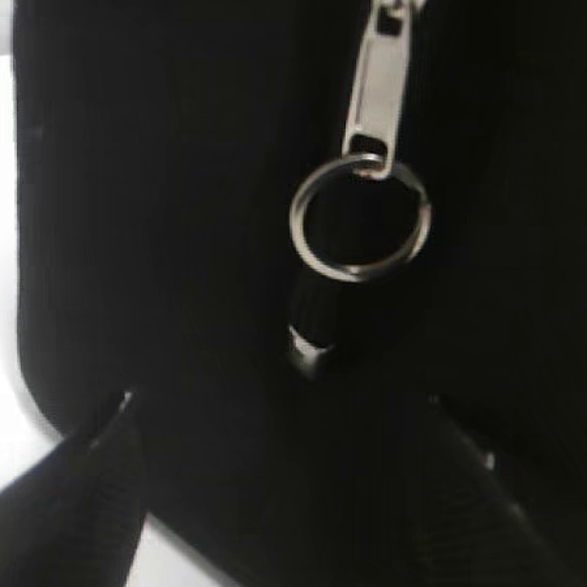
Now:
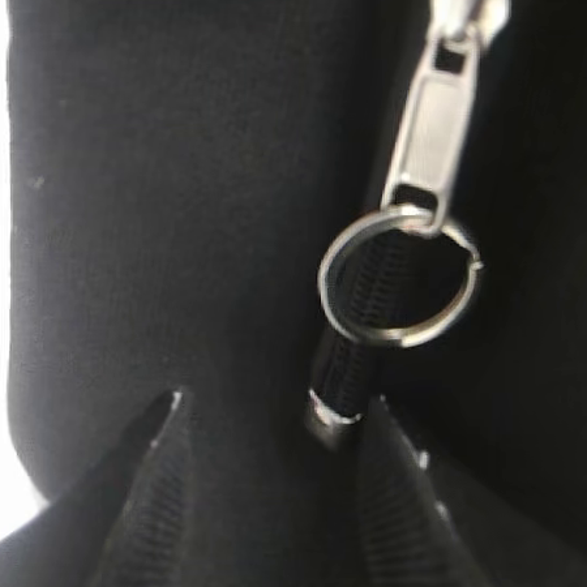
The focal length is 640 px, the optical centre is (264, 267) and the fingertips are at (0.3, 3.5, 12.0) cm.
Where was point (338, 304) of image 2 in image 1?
[310, 245]
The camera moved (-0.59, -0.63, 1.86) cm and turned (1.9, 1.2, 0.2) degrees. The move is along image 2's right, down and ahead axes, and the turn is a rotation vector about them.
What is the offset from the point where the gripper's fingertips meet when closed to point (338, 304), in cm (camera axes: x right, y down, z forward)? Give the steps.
Same point in image 1: (310, 245)
Lens distortion: small
Corrected for the turn = (310, 245) rotated by (-1.9, -1.2, -0.2) degrees = (296, 266)
Parallax in x = 296 - 338 = -42 px
Pixels from centre = 296 - 264 = 32 px
Depth = (focal length * move right - pixels from centre * move ahead) / parallax = (640 * (-0.59) - 32 * 1.86) / (-42) = (-377.6 - 59.52) / (-42) = -437.12 / (-42) = 10.4 cm
Right of the camera = (x - centre x) * depth / focal length = (338 - 264) * 10.4 / 640 = 1.2 cm
Down from the camera = (y - centre y) * depth / focal length = (304 - 267) * 10.4 / 640 = 0.6 cm
Offset = (right, down, depth) - fingertips = (1.2, 0.6, 10.4) - (0.3, 3.5, 12.0) = (0.9, -2.9, -1.6) cm
Between the fingers? no
